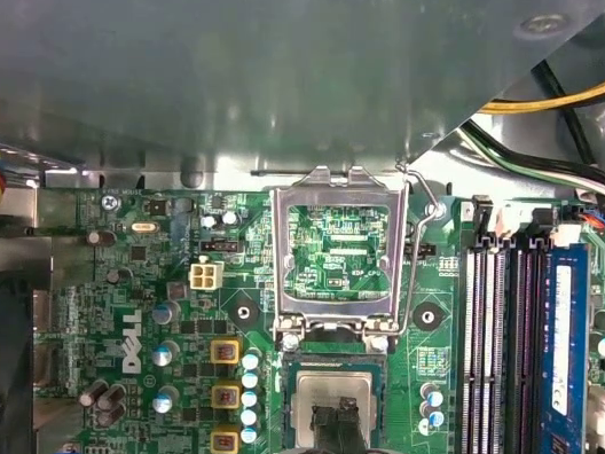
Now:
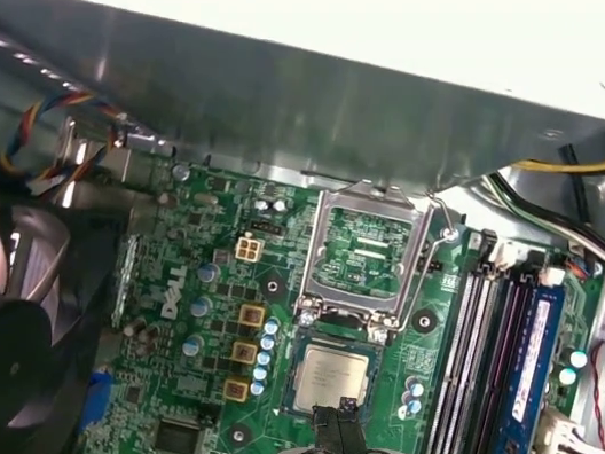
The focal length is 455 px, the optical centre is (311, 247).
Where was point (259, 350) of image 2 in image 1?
[242, 390]
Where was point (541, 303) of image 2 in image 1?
[559, 268]
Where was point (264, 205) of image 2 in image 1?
[212, 221]
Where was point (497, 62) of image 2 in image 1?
out of view
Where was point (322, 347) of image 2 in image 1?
[315, 372]
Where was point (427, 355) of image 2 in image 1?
[440, 355]
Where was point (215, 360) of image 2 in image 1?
[197, 410]
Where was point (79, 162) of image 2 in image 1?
out of view
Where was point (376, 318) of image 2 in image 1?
[370, 324]
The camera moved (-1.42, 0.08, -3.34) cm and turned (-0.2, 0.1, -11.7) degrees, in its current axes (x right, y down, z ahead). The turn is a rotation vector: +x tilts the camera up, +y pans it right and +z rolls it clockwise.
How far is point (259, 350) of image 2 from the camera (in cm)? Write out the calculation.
In image 1: (242, 390)
Lens distortion: small
With the camera's turn undone = (242, 390) rotated by (0.2, -0.1, 11.7) degrees = (214, 371)
Disparity in x = 214 - 259 = -45 px
Pixels from centre = 214 - 311 = -97 px
Depth = (focal length * move right - pixels from centre * move ahead) / disparity = (455 * (-1.42) - (-97) * (-3.34)) / (-45) = (-646.1 - 323.98) / (-45) = -970.08 / (-45) = 21.6 cm
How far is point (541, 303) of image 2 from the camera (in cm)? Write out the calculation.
In image 1: (559, 268)
Lens distortion: small
With the camera's turn undone = (559, 268) rotated by (0.2, -0.1, 11.7) degrees = (549, 316)
Disparity in y = 316 - 303 = 13 px
Pixels from centre = 316 - 247 = 69 px
Depth = (focal length * move down - pixels from centre * move ahead) / disparity = (455 * 0.08 - 69 * (-3.34)) / 13 = (36.4 - (-230.46)) / 13 = 266.86 / 13 = 20.5 cm
